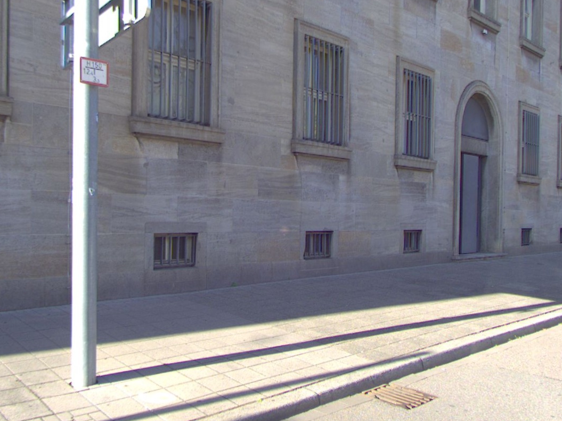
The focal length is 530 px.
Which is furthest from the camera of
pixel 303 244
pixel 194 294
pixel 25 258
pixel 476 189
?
pixel 476 189

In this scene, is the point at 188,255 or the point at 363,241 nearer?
the point at 188,255

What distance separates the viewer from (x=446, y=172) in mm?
13798

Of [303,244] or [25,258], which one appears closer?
[25,258]

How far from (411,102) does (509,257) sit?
5.74m

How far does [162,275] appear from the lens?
7.88 metres

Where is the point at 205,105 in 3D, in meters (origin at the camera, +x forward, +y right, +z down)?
(8.58, -1.24, -1.65)

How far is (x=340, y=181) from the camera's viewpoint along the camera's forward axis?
10.8 m

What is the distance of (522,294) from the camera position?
9375 millimetres

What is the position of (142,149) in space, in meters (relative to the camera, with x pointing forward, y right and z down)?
(7.63, -2.04, -0.86)

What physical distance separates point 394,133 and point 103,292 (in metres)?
7.62

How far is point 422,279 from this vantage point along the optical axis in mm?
10412

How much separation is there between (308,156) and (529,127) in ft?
33.4

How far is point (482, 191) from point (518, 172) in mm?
1551

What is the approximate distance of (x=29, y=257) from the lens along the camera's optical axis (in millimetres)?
6470

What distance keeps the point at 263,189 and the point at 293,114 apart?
5.18ft

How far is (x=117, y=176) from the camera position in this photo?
7.34 meters

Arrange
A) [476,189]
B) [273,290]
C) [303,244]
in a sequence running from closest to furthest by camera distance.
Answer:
[273,290]
[303,244]
[476,189]

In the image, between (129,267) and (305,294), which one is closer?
(129,267)

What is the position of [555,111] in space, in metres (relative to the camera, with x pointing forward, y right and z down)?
(18.93, 9.34, -3.25)

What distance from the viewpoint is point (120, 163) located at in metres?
7.38

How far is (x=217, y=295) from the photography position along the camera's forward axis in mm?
7904

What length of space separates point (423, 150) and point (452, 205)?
1737 millimetres
